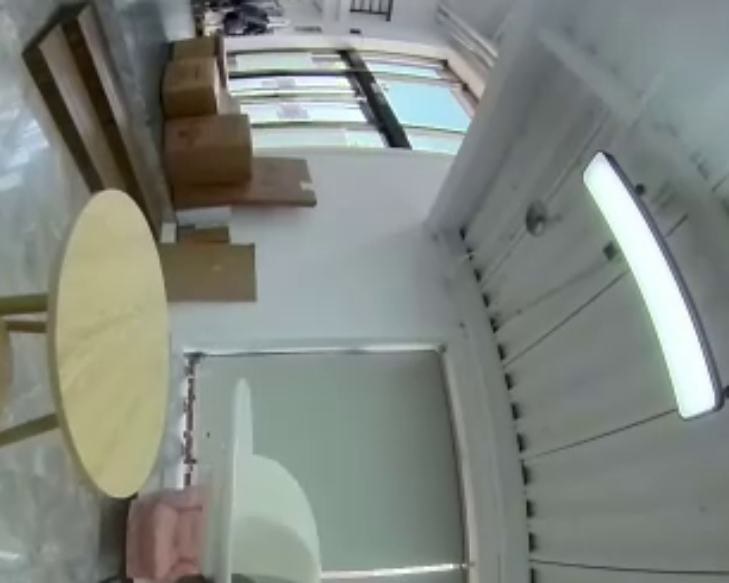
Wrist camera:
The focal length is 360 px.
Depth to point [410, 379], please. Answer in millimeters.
2918
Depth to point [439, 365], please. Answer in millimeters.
3066
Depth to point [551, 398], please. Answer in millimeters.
2327
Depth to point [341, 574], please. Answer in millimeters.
1982
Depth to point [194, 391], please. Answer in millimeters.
2348
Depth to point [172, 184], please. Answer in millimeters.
2782
